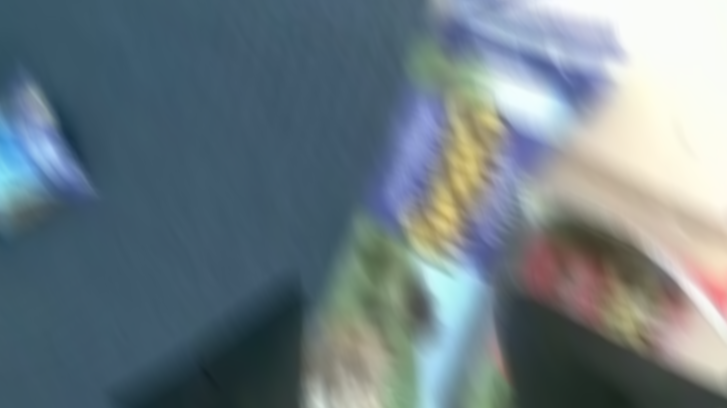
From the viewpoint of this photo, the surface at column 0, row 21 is 16.7 centimetres away.
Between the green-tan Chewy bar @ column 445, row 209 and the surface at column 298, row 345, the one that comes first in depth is the surface at column 298, row 345.
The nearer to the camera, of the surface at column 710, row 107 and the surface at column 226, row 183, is the surface at column 710, row 107.
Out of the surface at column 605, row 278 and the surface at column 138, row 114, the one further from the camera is the surface at column 138, row 114.
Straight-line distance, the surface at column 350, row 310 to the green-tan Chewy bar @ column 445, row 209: 3.3 centimetres.
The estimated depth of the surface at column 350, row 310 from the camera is 13.1 centimetres.
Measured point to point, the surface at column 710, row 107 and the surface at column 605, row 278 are 4.1 centimetres apart.
